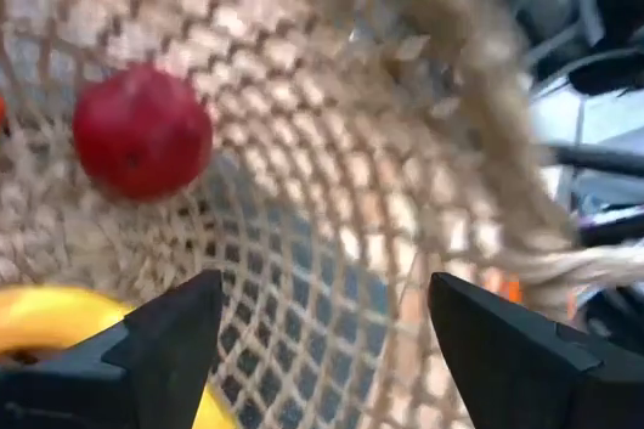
Which side would I find the dark red round fruit at <141, 133> on relative to my fingers, left or right?
1: left
2: right
Answer: 1
How far forward of the tool tip is the dark red round fruit at <141, 133>, along the tool axis?
1: 7.7 inches
2: 4.5 inches
Answer: 2
Give the up/down error between the gripper's forward axis and the dark red round fruit at <141, 133>, measured in the wrist camera view.
1: 1.1 inches up
2: 1.1 inches down
Answer: 1
